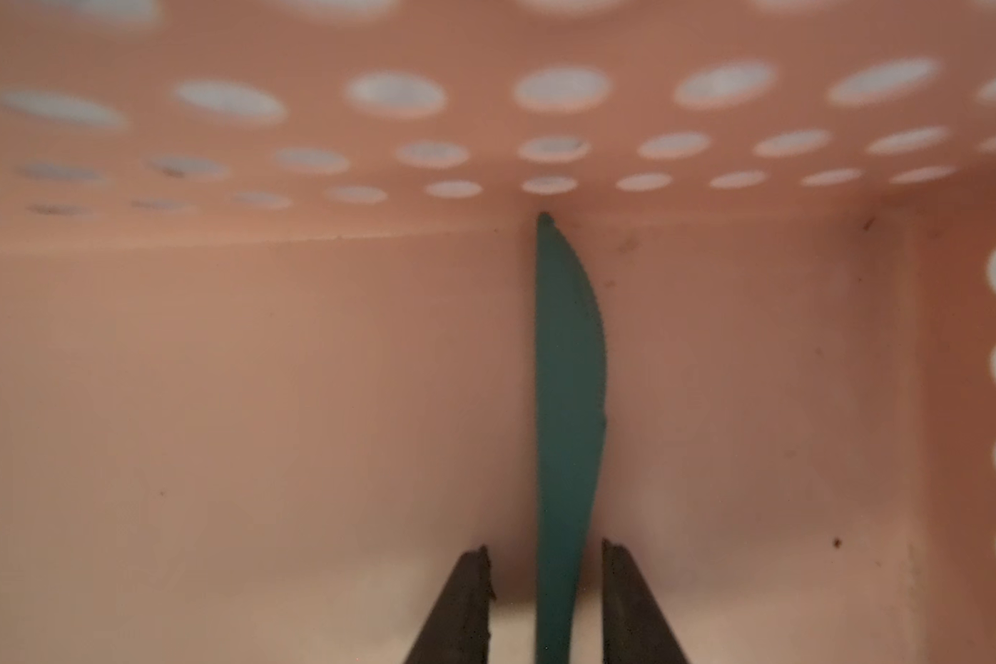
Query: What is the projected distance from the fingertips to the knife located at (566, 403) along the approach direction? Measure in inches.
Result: 0.4 inches in the pointing direction.
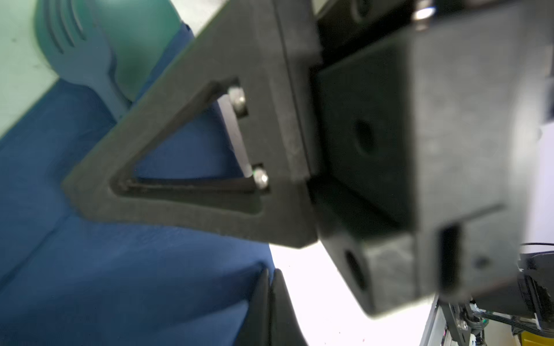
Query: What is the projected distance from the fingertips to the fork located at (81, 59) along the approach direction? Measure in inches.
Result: 1.1 inches in the pointing direction.
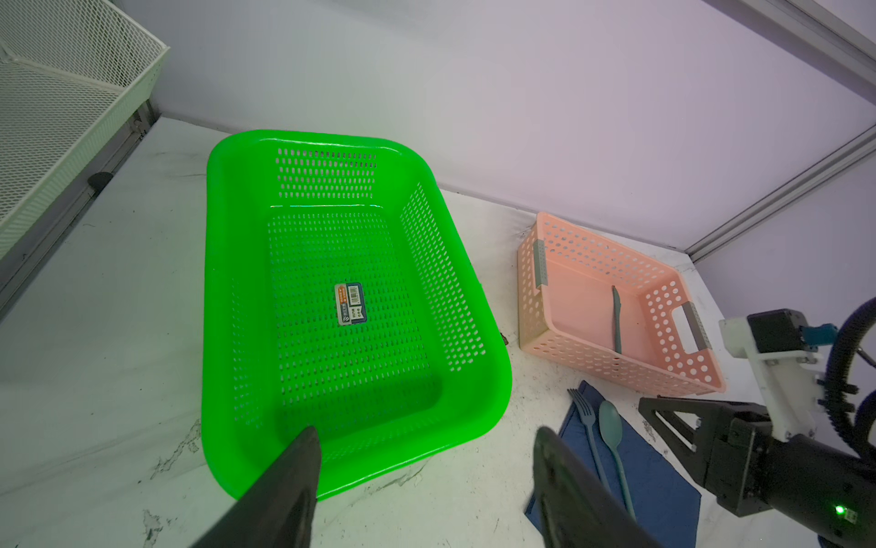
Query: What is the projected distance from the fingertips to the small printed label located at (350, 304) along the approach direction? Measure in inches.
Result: 10.9 inches in the pointing direction.
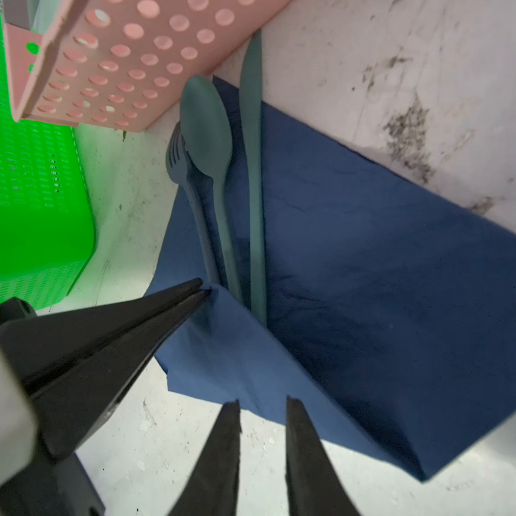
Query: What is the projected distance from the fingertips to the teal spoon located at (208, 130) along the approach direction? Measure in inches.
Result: 4.4 inches in the pointing direction.
